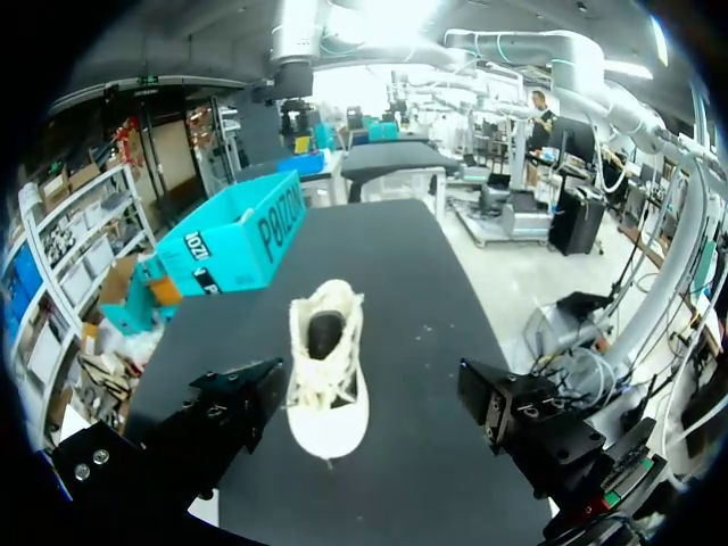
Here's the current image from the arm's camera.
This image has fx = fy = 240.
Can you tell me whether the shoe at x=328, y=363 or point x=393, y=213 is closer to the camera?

shoe at x=328, y=363

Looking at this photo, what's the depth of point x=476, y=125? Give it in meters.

2.979

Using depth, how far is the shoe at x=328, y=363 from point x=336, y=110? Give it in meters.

4.985

